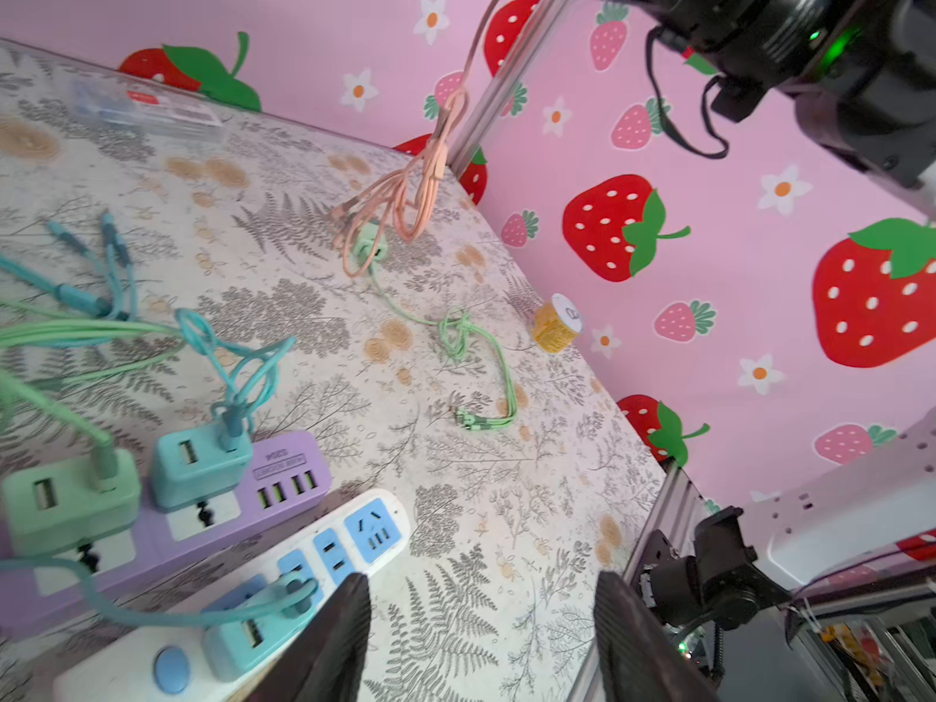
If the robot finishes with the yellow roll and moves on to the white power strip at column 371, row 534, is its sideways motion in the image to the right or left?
left
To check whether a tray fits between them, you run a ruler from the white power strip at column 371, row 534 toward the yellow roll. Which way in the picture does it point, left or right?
right
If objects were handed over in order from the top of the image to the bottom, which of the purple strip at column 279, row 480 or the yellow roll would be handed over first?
the yellow roll
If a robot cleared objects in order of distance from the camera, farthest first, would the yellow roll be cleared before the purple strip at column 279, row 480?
yes
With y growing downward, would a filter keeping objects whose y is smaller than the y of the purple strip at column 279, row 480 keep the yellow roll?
yes
